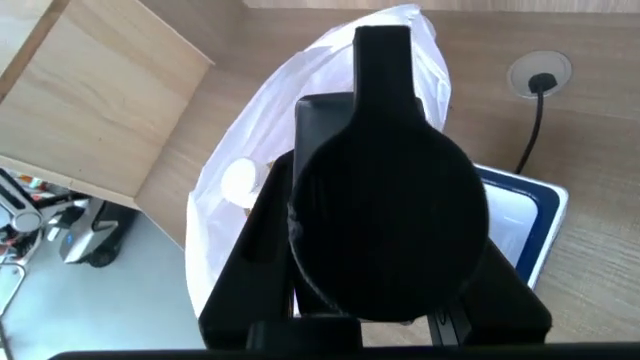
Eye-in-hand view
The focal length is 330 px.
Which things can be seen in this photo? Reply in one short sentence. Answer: There is a black gripper, a white plastic bag, a white and blue tray-like object, a black cable and wooden surfaces.
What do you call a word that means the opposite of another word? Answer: An antonym
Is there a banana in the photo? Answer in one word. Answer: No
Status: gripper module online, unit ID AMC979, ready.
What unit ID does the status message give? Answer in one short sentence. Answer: The unit ID is AMC979.
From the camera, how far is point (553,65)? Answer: 346 millimetres.
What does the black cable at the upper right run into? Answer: A round fitting in the wooden surface
